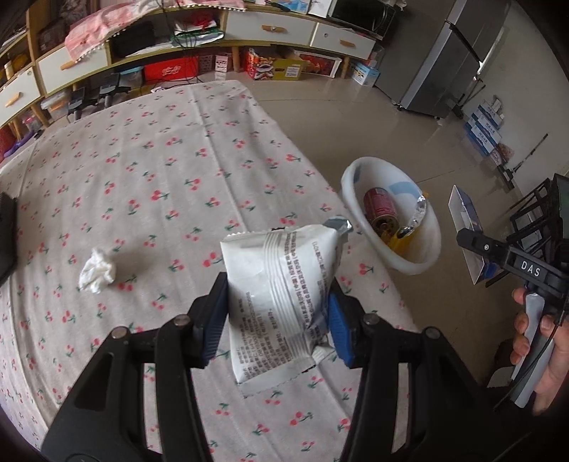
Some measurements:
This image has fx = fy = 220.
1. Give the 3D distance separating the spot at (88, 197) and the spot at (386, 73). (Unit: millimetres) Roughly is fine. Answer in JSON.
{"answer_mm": 1745}
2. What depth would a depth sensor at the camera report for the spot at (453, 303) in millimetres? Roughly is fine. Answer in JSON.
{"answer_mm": 565}
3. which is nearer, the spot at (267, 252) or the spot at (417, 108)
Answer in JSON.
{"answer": "spot at (267, 252)"}
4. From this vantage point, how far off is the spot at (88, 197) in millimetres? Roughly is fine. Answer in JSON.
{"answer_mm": 170}
